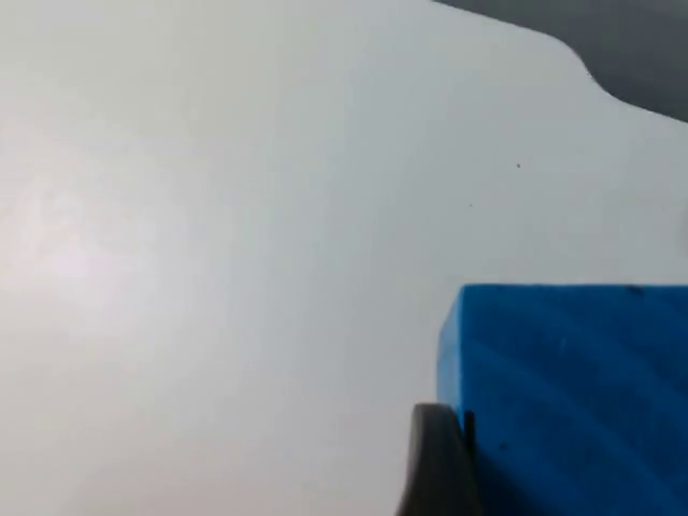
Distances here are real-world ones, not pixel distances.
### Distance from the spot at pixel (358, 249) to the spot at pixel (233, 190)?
approx. 0.097 m

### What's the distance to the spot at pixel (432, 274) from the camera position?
approx. 0.391 m

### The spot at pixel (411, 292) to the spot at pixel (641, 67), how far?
approx. 0.237 m

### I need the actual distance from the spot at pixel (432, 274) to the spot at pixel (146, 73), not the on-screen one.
approx. 0.264 m

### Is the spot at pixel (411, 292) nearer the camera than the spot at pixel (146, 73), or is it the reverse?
the spot at pixel (411, 292)

